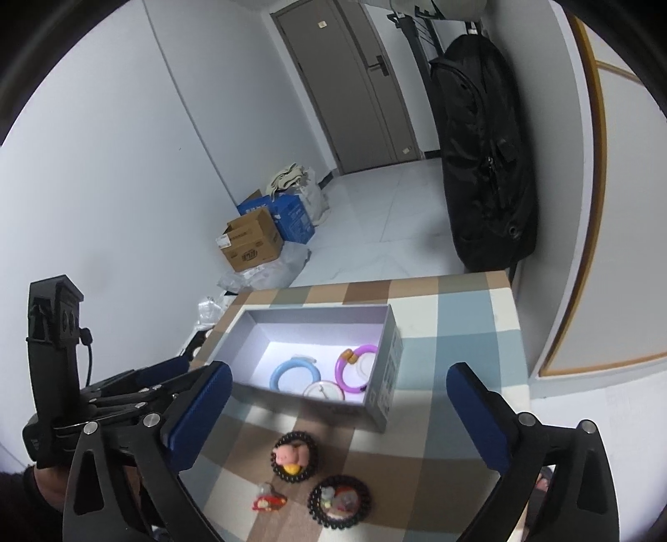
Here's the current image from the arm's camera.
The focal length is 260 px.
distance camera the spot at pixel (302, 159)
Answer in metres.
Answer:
1.987 m.
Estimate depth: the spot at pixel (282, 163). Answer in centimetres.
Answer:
174.3 cm.
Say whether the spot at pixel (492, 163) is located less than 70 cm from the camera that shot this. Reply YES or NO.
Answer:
YES.
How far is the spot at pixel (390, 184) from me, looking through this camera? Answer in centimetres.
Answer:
183.3 cm.
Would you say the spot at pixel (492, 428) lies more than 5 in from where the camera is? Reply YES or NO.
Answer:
NO.
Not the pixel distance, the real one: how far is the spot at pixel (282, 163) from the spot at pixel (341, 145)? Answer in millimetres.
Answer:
824 mm.
